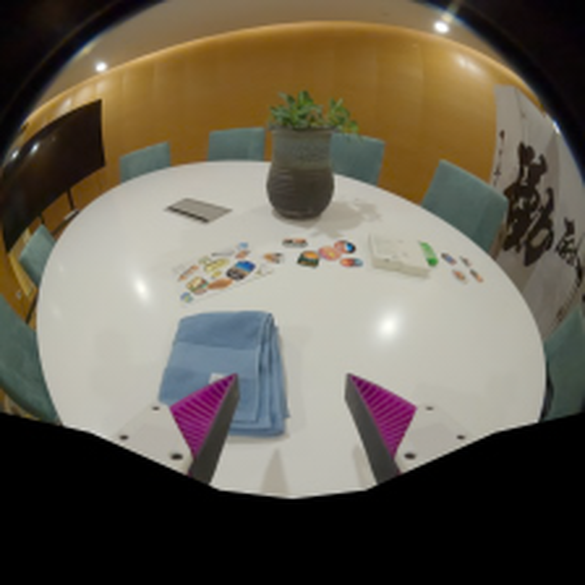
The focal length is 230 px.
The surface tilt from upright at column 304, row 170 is 14°.
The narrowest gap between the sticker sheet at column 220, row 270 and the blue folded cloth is 4.1 inches.
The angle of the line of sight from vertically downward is 45°.
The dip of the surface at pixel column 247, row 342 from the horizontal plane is 45°.
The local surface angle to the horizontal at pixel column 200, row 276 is 2°.
